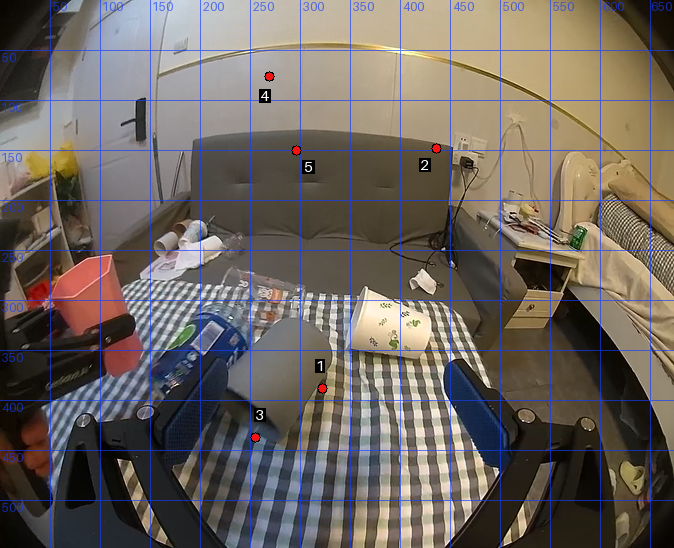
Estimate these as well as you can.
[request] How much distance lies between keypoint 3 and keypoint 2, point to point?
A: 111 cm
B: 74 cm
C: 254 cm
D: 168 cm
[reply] A: 111 cm
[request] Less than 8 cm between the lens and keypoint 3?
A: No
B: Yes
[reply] A: No
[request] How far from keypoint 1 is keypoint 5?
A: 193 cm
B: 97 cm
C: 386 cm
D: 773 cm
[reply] B: 97 cm
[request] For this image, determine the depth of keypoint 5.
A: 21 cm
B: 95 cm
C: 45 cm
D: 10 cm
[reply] B: 95 cm
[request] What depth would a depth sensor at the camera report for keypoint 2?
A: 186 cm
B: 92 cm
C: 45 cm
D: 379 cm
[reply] B: 92 cm
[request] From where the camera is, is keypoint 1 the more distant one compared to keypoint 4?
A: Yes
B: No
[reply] B: No
